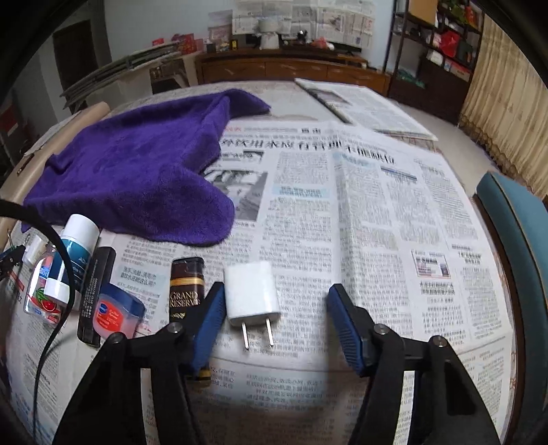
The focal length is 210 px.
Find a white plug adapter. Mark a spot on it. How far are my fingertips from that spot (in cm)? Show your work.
Where the fingertips would meet: pixel (279, 292), depth ~ 12.9 cm
White plug adapter: pixel (250, 286), depth ~ 10.1 cm
Ahead = object depth - fingertip depth = 10.1 - 12.9 = -2.8 cm
Right of the fingertips ~ -1.5 cm
Down from the fingertips ~ -1.0 cm
Distance = sqrt(ahead**2 + right**2 + down**2) = sqrt((-2.8)**2 + (-1.5)**2 + (-1.0)**2) = 3.3 cm
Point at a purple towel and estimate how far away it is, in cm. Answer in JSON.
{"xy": [128, 172], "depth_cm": 19.1}
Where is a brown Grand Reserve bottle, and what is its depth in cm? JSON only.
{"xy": [187, 291], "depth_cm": 11.3}
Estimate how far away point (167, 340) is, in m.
0.064
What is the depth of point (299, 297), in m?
0.123
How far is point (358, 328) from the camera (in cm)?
7.6
